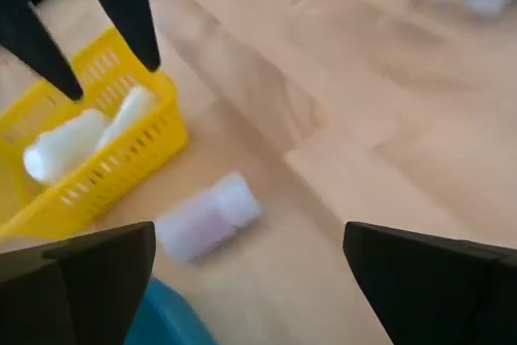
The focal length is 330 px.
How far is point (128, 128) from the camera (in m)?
0.207
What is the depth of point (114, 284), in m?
0.077
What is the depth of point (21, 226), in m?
0.213
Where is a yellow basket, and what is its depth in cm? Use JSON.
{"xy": [32, 209], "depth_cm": 20.8}
